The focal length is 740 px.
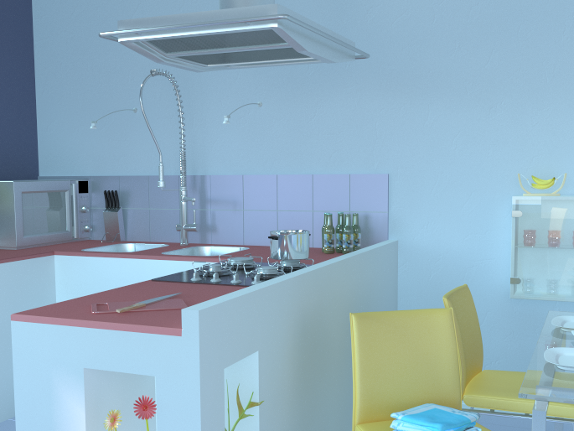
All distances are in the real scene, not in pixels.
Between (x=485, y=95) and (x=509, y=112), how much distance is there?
137 mm

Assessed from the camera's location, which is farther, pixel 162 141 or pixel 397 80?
pixel 162 141

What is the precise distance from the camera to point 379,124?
11.9ft

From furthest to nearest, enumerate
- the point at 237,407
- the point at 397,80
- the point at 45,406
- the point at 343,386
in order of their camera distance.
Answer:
the point at 397,80, the point at 343,386, the point at 237,407, the point at 45,406

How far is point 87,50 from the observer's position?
4.27m

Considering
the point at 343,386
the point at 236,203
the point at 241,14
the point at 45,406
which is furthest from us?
the point at 236,203

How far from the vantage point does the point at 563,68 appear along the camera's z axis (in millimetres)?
3303

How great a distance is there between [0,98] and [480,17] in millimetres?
2603

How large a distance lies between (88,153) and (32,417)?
249 cm

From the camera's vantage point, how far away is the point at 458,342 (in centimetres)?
255

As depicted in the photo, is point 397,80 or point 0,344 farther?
point 397,80

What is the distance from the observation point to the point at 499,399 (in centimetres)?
248

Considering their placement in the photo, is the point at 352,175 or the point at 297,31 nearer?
the point at 297,31

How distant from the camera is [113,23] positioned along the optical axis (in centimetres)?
419

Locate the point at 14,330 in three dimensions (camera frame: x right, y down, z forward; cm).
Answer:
(-76, 32, 205)

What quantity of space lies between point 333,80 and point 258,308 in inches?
73.0

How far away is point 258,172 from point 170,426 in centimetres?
217

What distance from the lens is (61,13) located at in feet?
14.2

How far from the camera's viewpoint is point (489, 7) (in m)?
3.41

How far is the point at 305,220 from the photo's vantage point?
12.5 ft

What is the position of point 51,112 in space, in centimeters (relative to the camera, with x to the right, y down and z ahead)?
(-139, -60, 439)

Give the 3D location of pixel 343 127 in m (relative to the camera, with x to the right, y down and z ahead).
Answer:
(0.28, -0.43, 3.71)

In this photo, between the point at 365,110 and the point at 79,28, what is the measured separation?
5.84 feet
